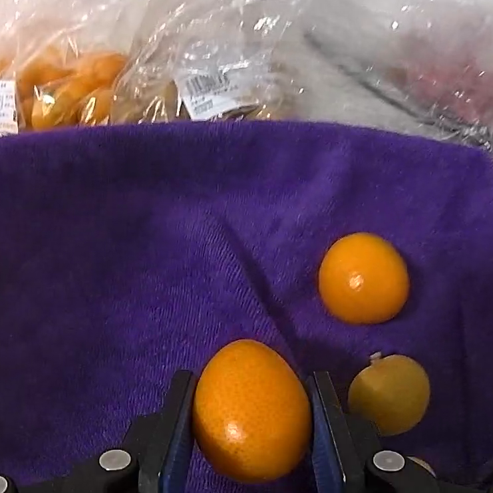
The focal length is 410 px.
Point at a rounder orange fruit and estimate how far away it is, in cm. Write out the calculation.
Pixel: (364, 284)
Edges: (363, 233), (363, 324)
Size in the image = 324 - 233 = 91 px
Physical size ~ 3.3 cm
Distance from the camera = focal length * physical size / size in the image = 410 * 3.3 / 91 = 14.9 cm
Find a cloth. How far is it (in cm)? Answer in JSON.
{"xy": [142, 248], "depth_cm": 17.9}
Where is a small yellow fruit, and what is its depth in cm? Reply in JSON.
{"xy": [390, 392], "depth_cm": 12.1}
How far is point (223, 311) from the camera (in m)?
0.159
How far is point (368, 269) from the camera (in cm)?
14.1
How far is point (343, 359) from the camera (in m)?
0.148
